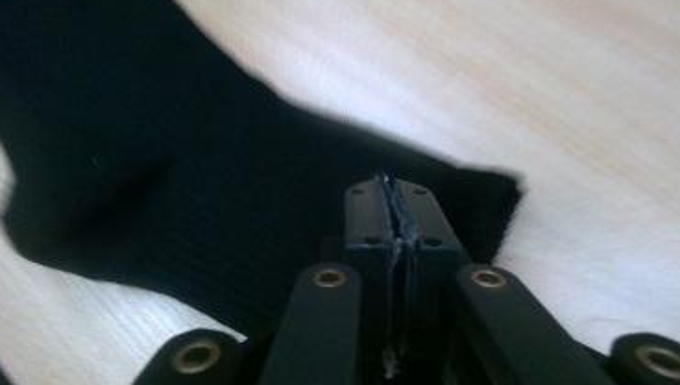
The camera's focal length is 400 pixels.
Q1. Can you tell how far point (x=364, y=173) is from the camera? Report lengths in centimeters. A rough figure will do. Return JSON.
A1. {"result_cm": 13}

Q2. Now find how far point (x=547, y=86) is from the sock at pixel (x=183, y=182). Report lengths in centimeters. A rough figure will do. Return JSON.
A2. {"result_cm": 14}

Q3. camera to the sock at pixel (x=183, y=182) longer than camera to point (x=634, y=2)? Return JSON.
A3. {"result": false}

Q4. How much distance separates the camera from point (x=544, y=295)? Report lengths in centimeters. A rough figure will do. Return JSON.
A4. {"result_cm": 12}

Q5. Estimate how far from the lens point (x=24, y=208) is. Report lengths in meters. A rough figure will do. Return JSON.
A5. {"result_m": 0.13}

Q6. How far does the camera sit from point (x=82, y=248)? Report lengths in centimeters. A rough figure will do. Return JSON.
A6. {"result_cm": 12}

